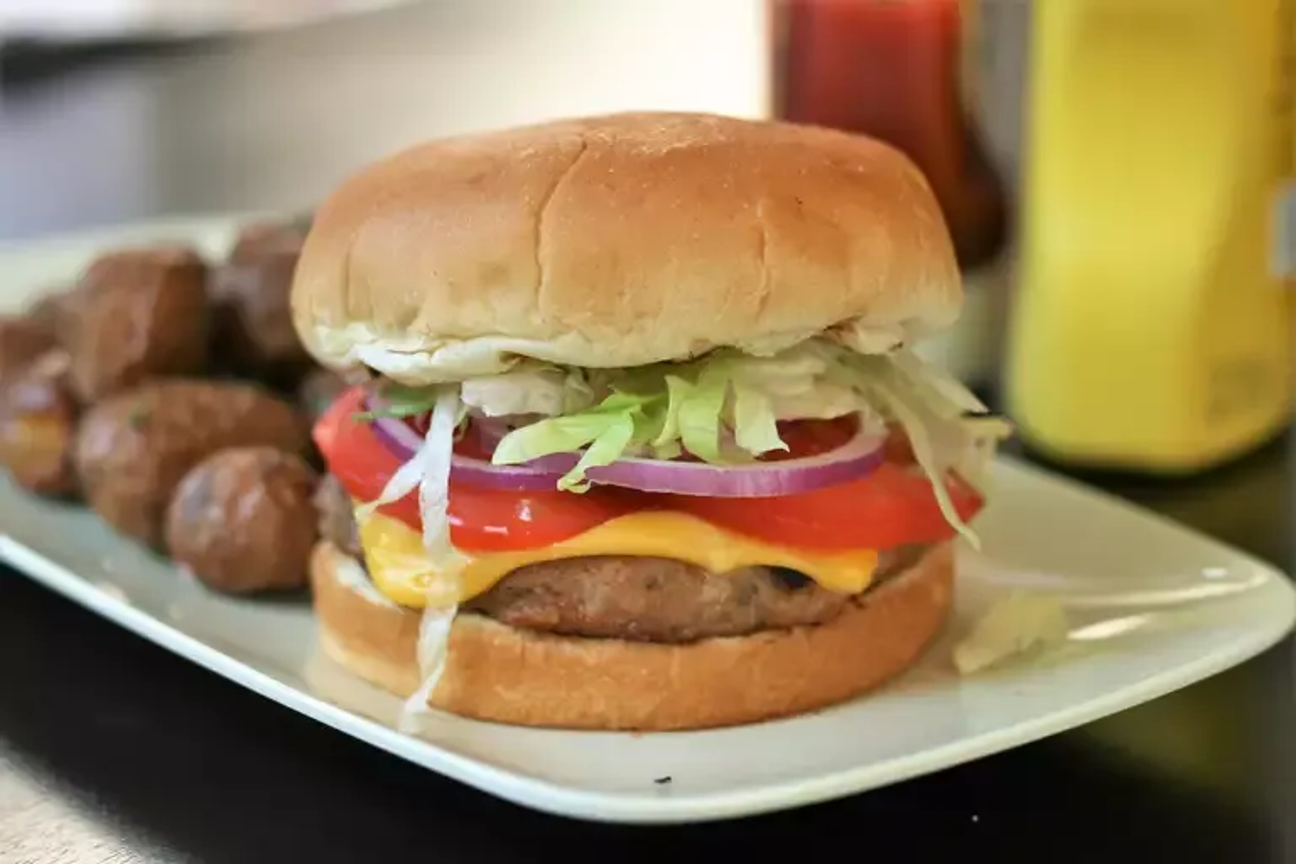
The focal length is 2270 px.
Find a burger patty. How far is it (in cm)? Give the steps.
Location: (637, 594)
Opposite edges: (323, 534), (915, 559)
Apparent size = sqrt((915 - 323)^2 + (559 - 534)^2) = 593 px
Actual size: about 9.7 cm
Distance = focal length * actual size / apparent size = 2270 * 9.7 / 593 = 37.1 cm
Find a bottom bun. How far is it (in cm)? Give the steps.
Location: (630, 665)
Opposite edges: (331, 655), (918, 655)
Apparent size = 918 - 331 = 587 px
Actual size: about 9.7 cm
Distance = focal length * actual size / apparent size = 2270 * 9.7 / 587 = 37.5 cm
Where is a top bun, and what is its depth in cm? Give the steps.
Location: (621, 250)
Opposite edges: (297, 265), (945, 230)
Apparent size = sqrt((945 - 297)^2 + (265 - 230)^2) = 649 px
Actual size: about 10.5 cm
Distance = focal length * actual size / apparent size = 2270 * 10.5 / 649 = 36.7 cm
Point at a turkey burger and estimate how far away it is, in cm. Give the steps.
Location: (637, 422)
Opposite edges: (318, 432), (996, 422)
Apparent size = sqrt((996 - 318)^2 + (432 - 422)^2) = 678 px
Actual size: about 11.2 cm
Distance = focal length * actual size / apparent size = 2270 * 11.2 / 678 = 37.5 cm
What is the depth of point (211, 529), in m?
0.423
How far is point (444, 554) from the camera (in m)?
0.372
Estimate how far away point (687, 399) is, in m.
0.367
